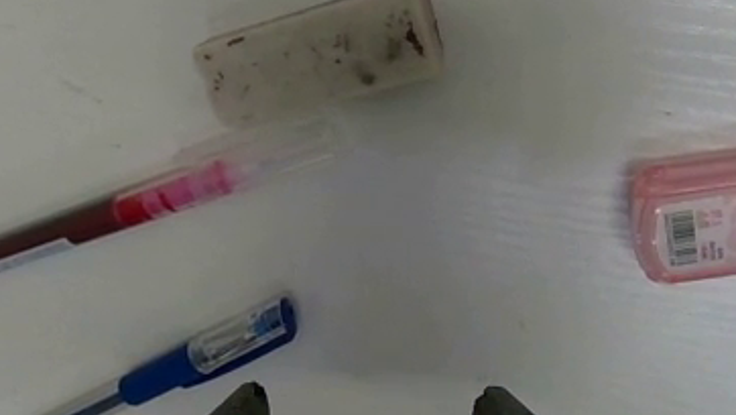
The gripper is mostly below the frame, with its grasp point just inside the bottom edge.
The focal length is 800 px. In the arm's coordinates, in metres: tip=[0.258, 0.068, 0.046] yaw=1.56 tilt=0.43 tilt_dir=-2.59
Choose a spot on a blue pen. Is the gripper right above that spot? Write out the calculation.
Blue pen: pixel (259, 330)
Where the gripper would land: (431, 254)
Error right in the image ≈ -0.047 m
Error up in the image ≈ -0.027 m
Image right, in the arm's axes = (cos(yaw), sin(yaw)) = (cos(1.56), sin(1.56)) = (0.011, 1.000)
Image up, in the arm's axes = (-sin(yaw), cos(yaw)) = (-1.000, 0.011)
Move = error right × image right + error up × image up = -0.047 × (0.011, 1.000) + (-0.027) × (-1.000, 0.011) = (0.026, -0.047) m
Target = tip + move = (0.258, 0.068) + (0.026, -0.047) = (0.284, 0.021) m
Length of the move = √(0.026² + (-0.047)²) = 0.054 m
Lined up (within 0.02 m)? 0.054 ≥ 0.02, so no
